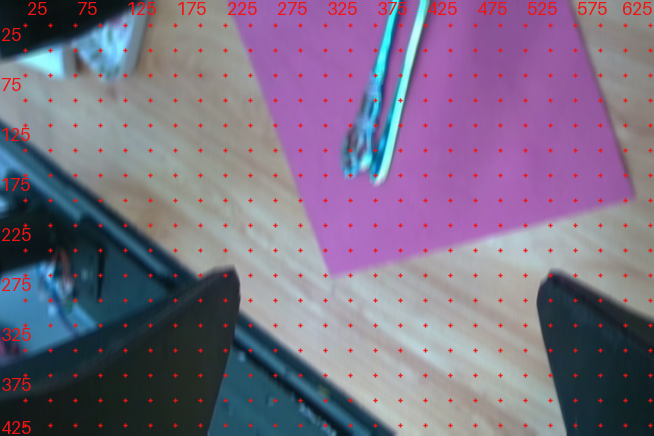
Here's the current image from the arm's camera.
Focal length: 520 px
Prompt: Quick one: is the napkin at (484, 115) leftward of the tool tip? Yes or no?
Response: No

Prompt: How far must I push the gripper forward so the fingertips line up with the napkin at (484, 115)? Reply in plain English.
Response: Looks like 5.0 in.

